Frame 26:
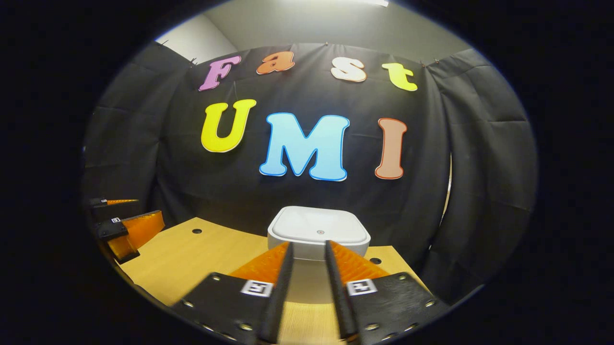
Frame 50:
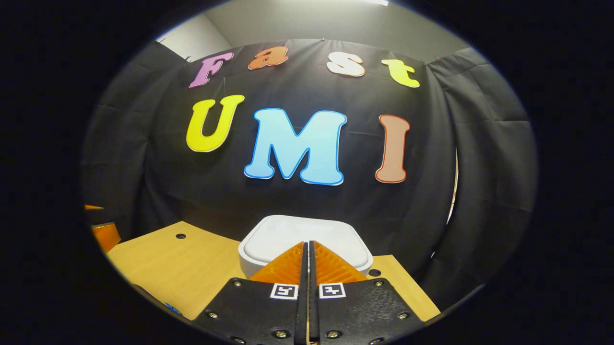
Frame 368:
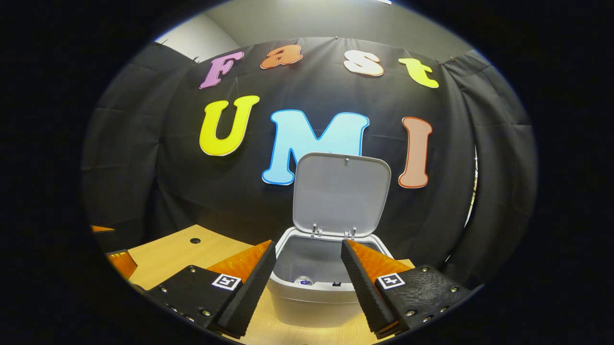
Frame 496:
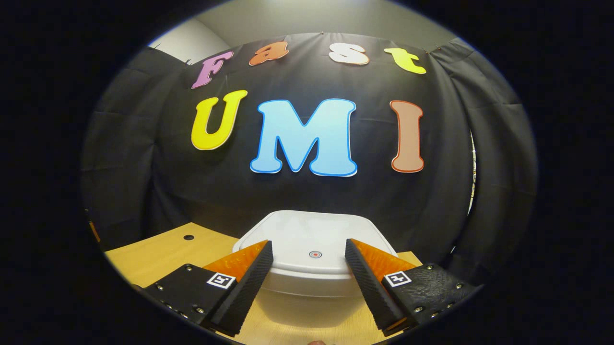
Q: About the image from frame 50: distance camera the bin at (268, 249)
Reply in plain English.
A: About 18.8 cm.
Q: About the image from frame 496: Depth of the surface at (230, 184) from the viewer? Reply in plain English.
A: It's about 53.4 cm away.
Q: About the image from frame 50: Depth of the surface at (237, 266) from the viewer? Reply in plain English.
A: The camera is 39.3 cm from the surface at (237, 266).
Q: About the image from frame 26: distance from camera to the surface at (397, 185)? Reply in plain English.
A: The surface at (397, 185) sits about 60.4 cm away.
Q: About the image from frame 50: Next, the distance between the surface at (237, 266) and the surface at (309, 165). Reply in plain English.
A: I get 47.5 cm.
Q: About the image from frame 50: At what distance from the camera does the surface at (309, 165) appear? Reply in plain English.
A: Around 50.4 cm.
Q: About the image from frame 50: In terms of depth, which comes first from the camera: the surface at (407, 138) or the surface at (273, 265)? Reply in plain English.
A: The surface at (273, 265) is nearer.
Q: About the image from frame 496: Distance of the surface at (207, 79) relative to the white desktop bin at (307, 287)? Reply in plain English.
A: Around 105.0 cm.
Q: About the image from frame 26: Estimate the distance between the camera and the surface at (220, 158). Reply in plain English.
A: 63.1 cm.
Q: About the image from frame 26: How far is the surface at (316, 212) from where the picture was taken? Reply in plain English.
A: That's 38.1 cm.
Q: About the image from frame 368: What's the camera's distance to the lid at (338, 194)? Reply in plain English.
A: Roughly 28.3 cm from the viewpoint.
